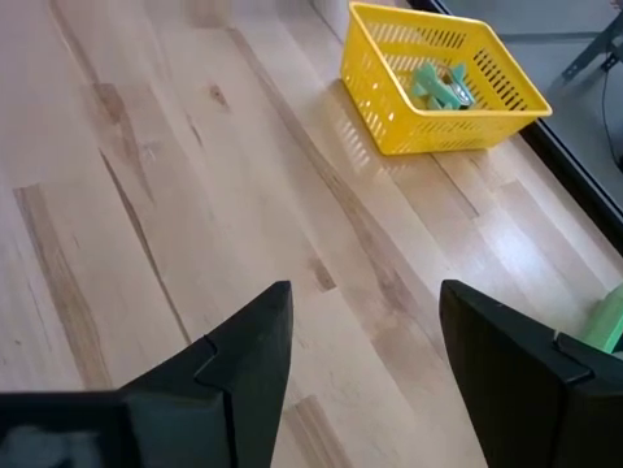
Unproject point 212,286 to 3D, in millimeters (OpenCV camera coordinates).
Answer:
(-51, 27, 221)

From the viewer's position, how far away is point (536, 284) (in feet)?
1.000

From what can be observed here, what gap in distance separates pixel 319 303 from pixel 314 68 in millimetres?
203

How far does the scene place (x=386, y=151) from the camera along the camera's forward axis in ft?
1.027

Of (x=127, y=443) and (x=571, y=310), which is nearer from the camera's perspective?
(x=127, y=443)

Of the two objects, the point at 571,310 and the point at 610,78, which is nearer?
the point at 571,310

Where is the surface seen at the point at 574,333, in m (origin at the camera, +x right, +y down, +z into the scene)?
(0.189, 0.072, 0.292)

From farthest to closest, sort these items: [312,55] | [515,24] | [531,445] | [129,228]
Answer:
[515,24] > [312,55] > [129,228] > [531,445]

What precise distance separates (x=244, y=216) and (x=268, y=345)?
0.576 feet

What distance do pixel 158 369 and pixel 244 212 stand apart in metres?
0.188

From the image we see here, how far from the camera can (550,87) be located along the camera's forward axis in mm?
2588

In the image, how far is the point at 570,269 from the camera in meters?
0.327

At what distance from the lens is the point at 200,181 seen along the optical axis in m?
0.251

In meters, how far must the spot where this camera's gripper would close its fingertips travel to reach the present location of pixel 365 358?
0.130

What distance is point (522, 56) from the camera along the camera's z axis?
2665mm

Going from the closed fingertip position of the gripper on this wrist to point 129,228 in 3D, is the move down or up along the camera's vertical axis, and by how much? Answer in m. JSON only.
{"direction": "up", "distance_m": 0.021}

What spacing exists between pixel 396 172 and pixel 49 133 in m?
0.219

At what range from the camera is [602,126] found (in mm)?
2568

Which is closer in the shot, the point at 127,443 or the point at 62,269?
the point at 127,443

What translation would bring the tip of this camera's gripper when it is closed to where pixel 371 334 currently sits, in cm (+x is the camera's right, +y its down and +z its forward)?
(1.7, 3.9, 12.9)

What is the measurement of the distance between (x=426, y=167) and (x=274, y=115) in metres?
0.124

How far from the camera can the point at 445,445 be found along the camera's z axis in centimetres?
21.8

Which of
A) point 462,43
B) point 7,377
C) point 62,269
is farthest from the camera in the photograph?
point 462,43

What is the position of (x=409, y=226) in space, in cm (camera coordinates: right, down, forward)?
(6.8, -0.5, 29.0)

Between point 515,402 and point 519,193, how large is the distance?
32.5 centimetres

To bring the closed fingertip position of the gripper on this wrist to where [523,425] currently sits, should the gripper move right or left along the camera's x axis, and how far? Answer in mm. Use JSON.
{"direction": "right", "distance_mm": 18}

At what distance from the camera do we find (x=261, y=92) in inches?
12.08
